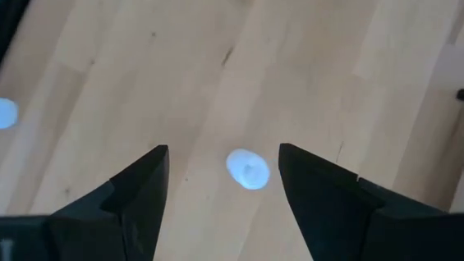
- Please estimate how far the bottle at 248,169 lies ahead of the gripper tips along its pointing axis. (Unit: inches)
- About 4.4 inches along the axis.
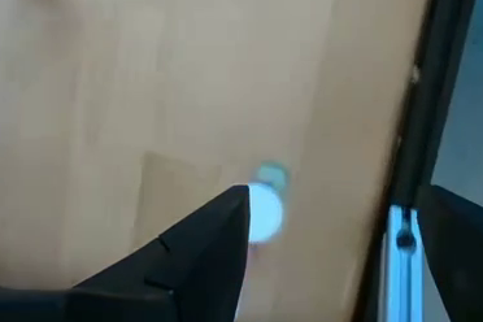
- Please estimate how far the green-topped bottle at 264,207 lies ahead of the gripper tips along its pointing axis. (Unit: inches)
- About 3.1 inches along the axis.
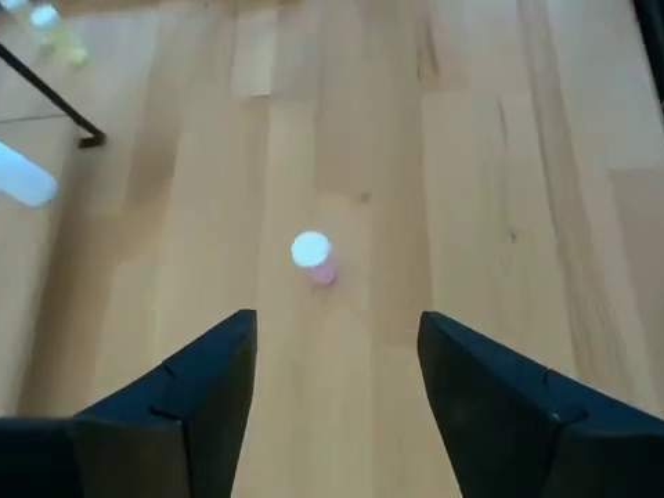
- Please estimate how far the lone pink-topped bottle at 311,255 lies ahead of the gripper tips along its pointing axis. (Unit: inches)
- About 7.8 inches along the axis.
